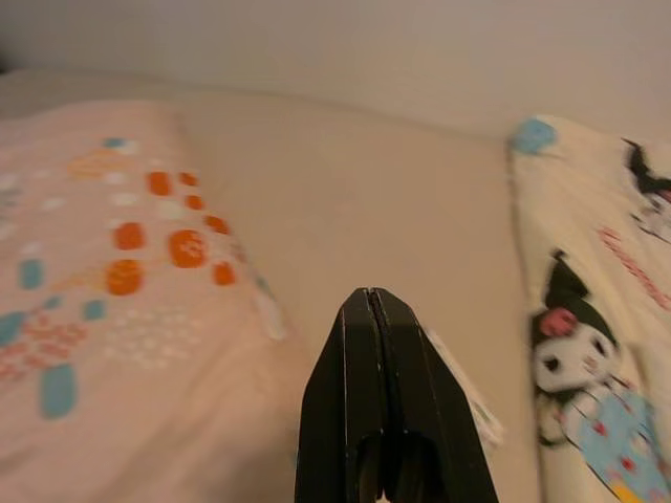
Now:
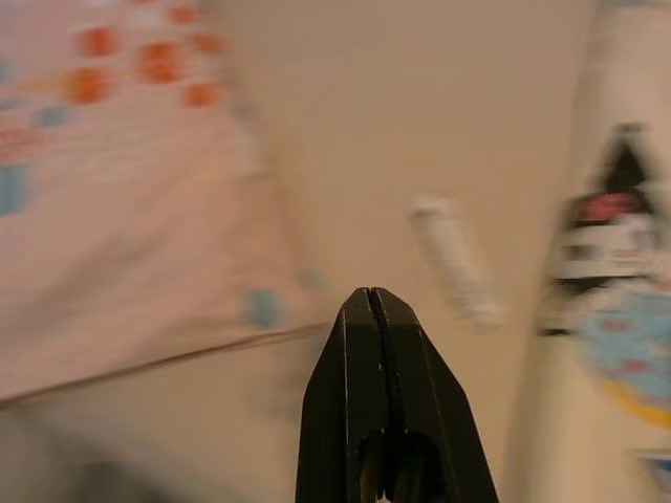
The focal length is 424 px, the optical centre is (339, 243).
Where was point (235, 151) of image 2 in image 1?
[266, 320]
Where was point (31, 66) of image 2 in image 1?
[69, 263]
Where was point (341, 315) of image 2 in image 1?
on the gripper
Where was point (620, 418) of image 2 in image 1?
out of view
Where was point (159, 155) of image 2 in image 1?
[201, 334]
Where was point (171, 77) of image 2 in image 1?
[199, 259]
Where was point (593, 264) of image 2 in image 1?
[569, 372]
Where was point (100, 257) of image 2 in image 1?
[154, 444]
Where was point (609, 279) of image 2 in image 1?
[587, 384]
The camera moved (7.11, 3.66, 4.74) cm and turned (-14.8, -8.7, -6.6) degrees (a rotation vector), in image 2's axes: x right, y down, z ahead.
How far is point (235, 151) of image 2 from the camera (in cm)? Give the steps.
Same point in image 1: (266, 320)
Lens distortion: small
Corrected for the turn = (266, 320) rotated by (14.8, 8.7, 6.6) degrees = (330, 204)
Disparity in x = 330 − 235 = 95 px
Pixels from centre = 330 − 339 = -9 px
Depth = (focal length × move right − pixels from centre × move ahead) / disparity = (424 × 7.11 − (-9) × 4.74) / 95 = (3014.64 − (-42.66)) / 95 = 3057.3 / 95 = 32.2 cm
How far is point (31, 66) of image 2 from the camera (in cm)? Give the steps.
Same point in image 1: (69, 263)
Lens distortion: small
Corrected for the turn = (69, 263) rotated by (14.8, 8.7, 6.6) degrees = (152, 129)
Disparity in x = 152 − 31 = 121 px
Pixels from centre = 152 − 339 = -187 px
Depth = (focal length × move right − pixels from centre × move ahead) / disparity = (424 × 7.11 − (-187) × 4.74) / 121 = (3014.64 − (-886.38)) / 121 = 3901.02 / 121 = 32.2 cm
